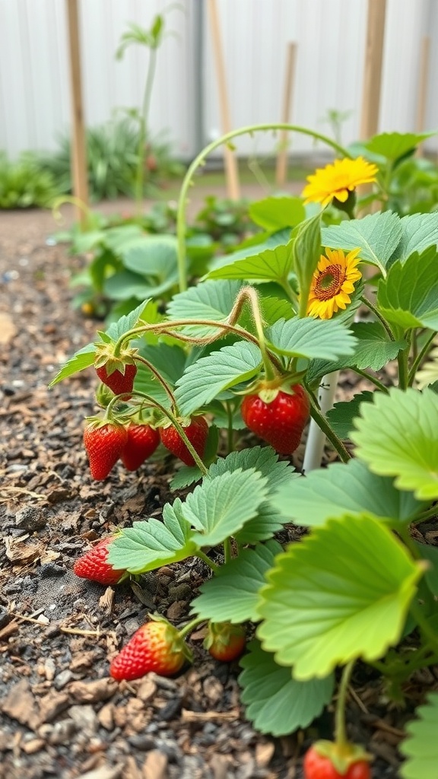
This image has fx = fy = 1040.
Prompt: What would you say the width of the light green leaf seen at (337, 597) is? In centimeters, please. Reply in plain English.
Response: Measured across, the light green leaf seen at (337, 597) comes to 7.1 cm.

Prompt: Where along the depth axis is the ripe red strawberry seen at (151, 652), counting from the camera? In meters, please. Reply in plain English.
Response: In this image, the depth of the ripe red strawberry seen at (151, 652) is roughly 0.508 m.

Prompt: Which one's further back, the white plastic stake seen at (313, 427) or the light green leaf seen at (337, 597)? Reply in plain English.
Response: Of the pair the white plastic stake seen at (313, 427) and the light green leaf seen at (337, 597), the one farther out is the white plastic stake.

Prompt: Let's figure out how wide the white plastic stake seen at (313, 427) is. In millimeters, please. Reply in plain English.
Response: The span of the white plastic stake seen at (313, 427) from edge to edge is 11 mm.

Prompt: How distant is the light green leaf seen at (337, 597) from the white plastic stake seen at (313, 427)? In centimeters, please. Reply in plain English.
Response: The light green leaf seen at (337, 597) lies at a distance from the white plastic stake seen at (313, 427) of about 19.4 cm.

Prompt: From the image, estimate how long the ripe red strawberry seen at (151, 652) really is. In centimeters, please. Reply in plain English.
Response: The estimated length of the ripe red strawberry seen at (151, 652) is 3.9 cm.

